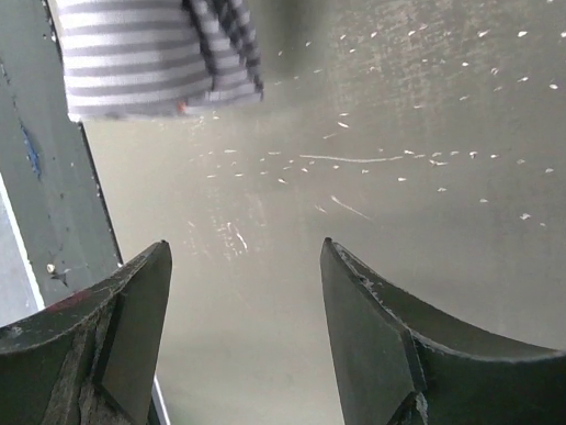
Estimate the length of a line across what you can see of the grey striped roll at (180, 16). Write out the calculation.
Real span ≈ 6.3 cm
Edges: (60, 25), (248, 11)
Span in the image = sqrt((248 - 60)^2 + (25 - 11)^2) = 189 px
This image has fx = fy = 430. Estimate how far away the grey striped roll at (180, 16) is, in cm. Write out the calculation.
Distance from the camera = focal length * real span / span in the image = 430 * 6.3 / 189 = 14.3 cm
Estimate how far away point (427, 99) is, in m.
0.161
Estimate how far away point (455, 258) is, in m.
0.169
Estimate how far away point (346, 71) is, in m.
0.176
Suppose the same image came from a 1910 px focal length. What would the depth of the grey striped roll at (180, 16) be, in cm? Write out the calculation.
Distance from the camera = focal length * real span / span in the image = 1910 * 6.3 / 189 = 63.7 cm
